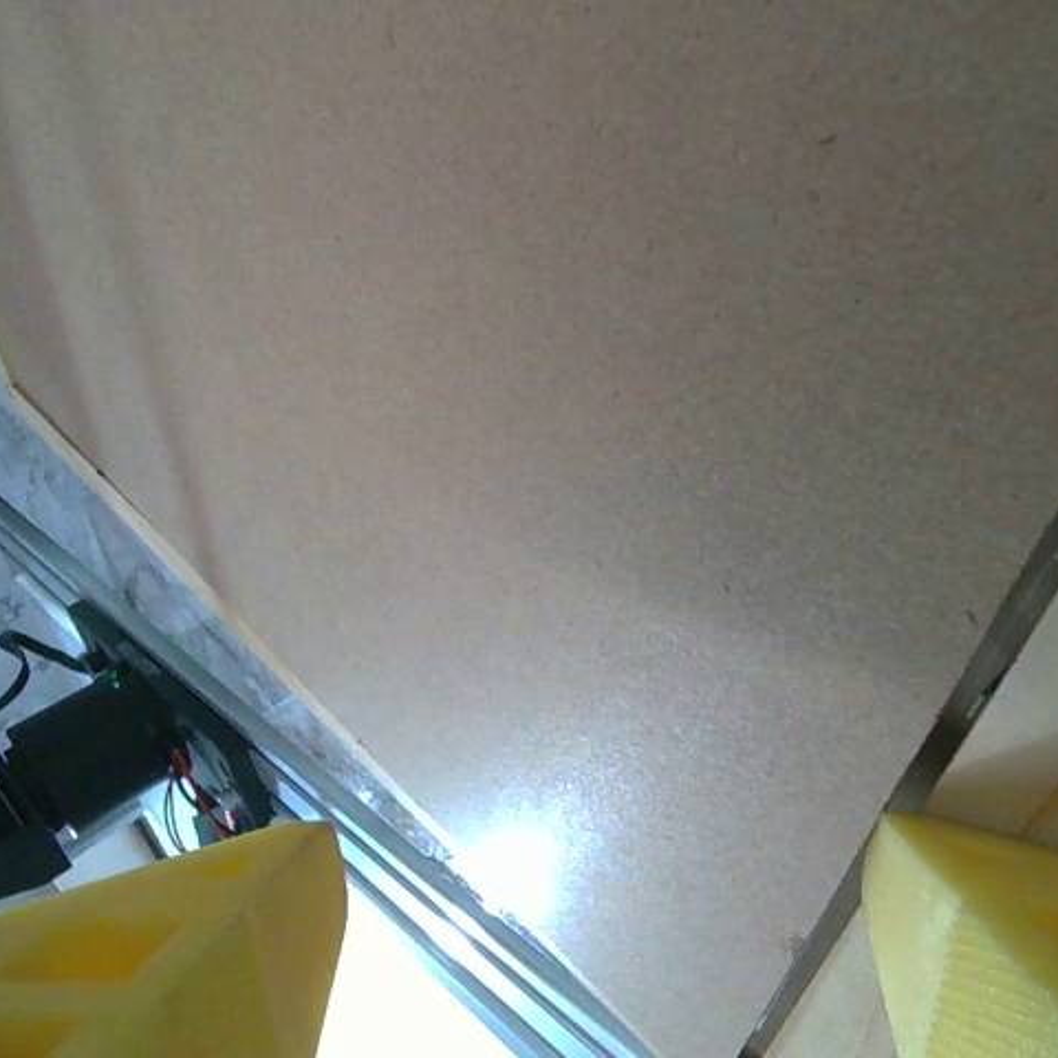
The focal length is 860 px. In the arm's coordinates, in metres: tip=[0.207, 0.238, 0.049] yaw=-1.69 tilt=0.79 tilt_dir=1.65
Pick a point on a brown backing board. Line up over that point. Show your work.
Brown backing board: pixel (613, 380)
Spot straight below the gripper: (757, 715)
Gap right in the image ≈ -0.024 m
Gap up in the image ≈ 0.039 m
Image right, in the arm's axes = (cos(yaw), sin(yaw)) = (cos(-1.69), sin(-1.69)) = (-0.119, -0.993)
Image up, in the arm's axes = (-sin(yaw), cos(yaw)) = (0.993, -0.119)
Move = gap right * image right + gap up * image up = -0.024 * (-0.119, -0.993) + 0.039 * (0.993, -0.119) = (0.042, 0.019) m
New position = tip + move = (0.207, 0.238) + (0.042, 0.019) = (0.249, 0.257) m
Length of the move = sqrt(0.042^2 + 0.019^2) = 0.046 m
Lined up before moving (within 0.02 m)? 0.046 >= 0.02, so no
